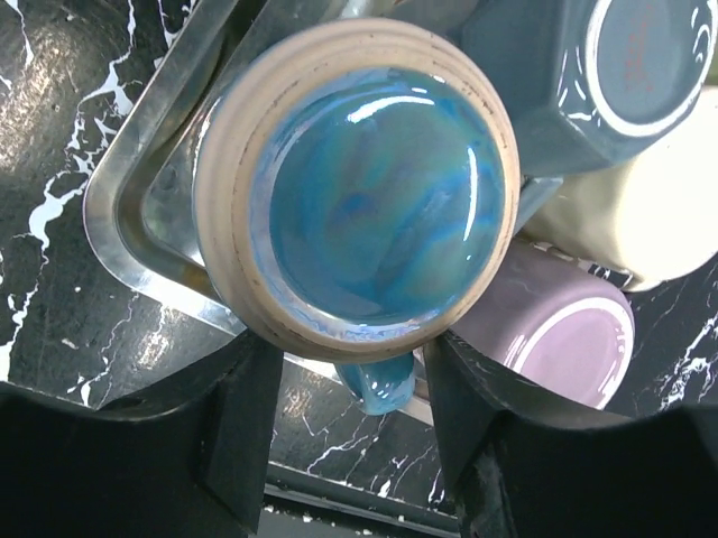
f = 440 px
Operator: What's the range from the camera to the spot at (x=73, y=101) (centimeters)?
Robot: 16.7 cm.
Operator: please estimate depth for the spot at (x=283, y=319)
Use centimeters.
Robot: 10.1 cm.
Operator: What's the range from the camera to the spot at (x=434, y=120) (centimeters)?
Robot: 9.7 cm.
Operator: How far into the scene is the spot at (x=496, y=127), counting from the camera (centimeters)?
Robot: 10.3 cm.
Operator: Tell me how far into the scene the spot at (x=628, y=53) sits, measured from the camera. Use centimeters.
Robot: 11.6 cm.
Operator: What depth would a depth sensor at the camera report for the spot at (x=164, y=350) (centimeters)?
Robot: 20.9 cm.
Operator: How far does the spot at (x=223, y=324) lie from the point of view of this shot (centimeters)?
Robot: 20.8 cm.
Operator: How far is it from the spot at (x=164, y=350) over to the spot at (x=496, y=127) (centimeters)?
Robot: 18.0 cm.
